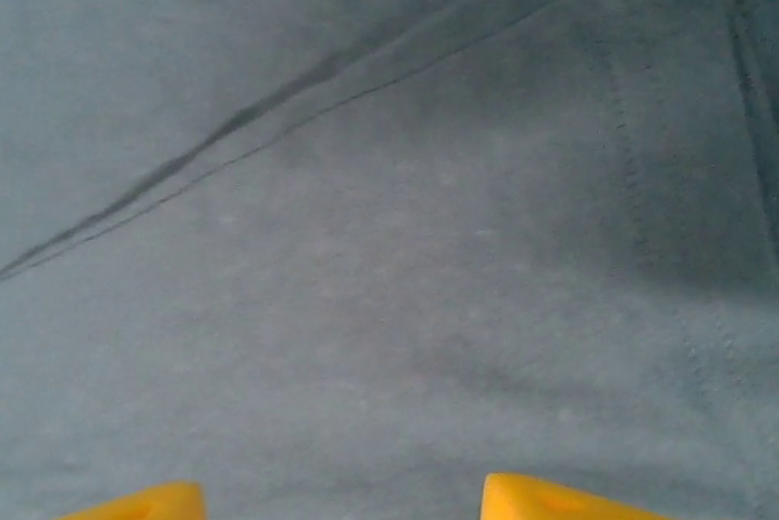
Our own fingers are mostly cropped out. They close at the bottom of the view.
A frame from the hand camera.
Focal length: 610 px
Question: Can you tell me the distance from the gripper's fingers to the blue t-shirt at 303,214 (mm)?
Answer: Approximately 75 millimeters.

